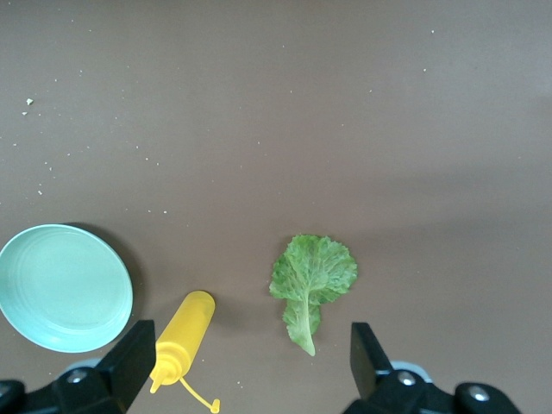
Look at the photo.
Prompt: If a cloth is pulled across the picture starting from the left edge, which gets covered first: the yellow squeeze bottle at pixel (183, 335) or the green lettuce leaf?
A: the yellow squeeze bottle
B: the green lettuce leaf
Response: A

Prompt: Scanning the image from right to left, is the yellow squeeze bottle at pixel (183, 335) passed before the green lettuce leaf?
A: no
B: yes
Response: A

